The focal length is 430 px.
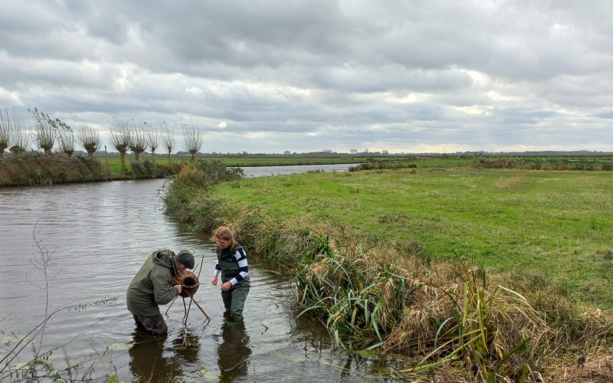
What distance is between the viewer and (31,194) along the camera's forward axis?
3347 centimetres

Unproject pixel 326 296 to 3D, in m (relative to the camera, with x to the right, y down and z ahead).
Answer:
(0.43, 2.19, 8.97)

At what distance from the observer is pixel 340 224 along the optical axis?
578 inches

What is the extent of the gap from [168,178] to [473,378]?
3535 cm

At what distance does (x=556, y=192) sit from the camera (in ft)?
82.7

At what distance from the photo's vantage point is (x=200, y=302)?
963 cm

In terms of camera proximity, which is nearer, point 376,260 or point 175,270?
point 175,270

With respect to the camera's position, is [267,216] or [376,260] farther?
[267,216]

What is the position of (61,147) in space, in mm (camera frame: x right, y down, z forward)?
(-31588, -5685, 55250)

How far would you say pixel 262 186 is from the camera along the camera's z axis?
30.5 metres

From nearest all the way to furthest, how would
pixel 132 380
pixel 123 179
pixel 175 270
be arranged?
pixel 132 380 → pixel 175 270 → pixel 123 179

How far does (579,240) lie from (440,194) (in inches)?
495

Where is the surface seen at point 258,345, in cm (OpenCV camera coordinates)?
(-83, 266, 742)

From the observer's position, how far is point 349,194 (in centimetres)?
2614

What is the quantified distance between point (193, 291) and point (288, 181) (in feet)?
90.8

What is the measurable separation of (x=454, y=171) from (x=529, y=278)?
4226 centimetres

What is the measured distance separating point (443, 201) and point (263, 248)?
39.1ft

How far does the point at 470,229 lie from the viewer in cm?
1466

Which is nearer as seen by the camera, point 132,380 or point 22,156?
point 132,380

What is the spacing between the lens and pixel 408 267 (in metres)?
9.15

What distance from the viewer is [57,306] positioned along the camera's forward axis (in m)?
9.26

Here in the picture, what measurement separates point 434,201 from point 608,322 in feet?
51.6

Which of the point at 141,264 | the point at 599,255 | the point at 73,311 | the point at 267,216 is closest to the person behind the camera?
the point at 73,311
